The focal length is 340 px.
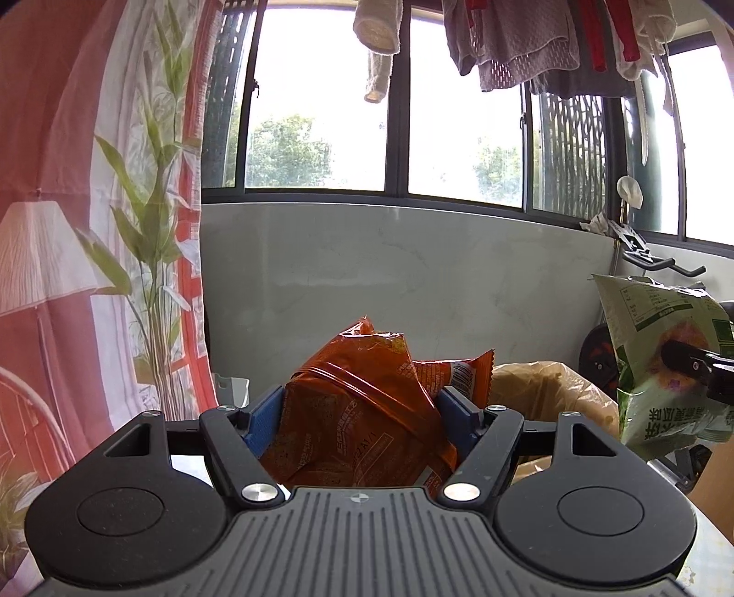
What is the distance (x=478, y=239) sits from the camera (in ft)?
4.963

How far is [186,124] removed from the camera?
58.1 cm

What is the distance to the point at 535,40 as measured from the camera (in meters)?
0.863

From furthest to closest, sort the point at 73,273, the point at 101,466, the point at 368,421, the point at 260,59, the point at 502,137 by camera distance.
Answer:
1. the point at 502,137
2. the point at 260,59
3. the point at 73,273
4. the point at 368,421
5. the point at 101,466

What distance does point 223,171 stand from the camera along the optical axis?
4.771 feet

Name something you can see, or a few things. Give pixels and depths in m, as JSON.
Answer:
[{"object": "pale wall panel", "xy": [413, 276], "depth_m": 1.512}, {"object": "yellowish plastic bag", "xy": [551, 391], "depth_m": 0.383}, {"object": "printed curtain", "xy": [115, 230], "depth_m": 0.416}]

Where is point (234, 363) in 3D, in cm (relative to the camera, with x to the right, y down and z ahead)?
(-57.8, 24.3, 149.9)

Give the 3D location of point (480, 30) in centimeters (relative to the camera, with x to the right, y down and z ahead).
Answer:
(51.0, -118.4, 101.9)

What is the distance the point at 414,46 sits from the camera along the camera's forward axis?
4.516 feet

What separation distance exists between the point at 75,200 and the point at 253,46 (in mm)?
1491

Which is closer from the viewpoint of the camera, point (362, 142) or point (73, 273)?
point (73, 273)

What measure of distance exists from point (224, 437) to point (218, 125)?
1.754 metres

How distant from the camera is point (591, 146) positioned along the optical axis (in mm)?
1689

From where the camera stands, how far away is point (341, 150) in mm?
1486

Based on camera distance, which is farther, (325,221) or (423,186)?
(423,186)

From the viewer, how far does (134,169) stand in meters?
0.439

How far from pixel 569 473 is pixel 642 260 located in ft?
5.269

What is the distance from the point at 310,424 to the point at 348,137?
1.591 m
